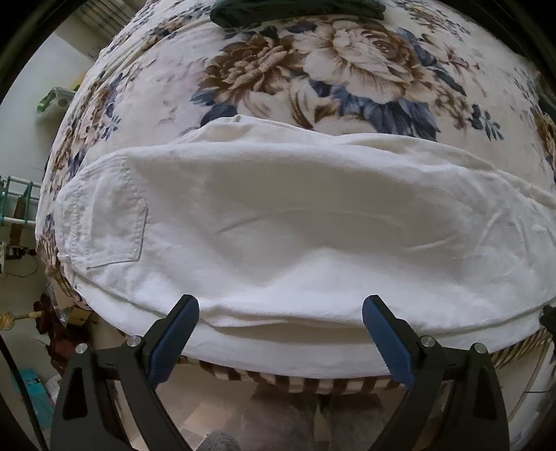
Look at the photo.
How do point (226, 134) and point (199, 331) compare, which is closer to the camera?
point (199, 331)
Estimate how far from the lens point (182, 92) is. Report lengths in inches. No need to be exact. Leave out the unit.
9
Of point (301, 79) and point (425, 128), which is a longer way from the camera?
point (301, 79)
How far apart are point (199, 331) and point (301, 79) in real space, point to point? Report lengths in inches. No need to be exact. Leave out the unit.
12
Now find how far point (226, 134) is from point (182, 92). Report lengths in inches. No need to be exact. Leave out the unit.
6
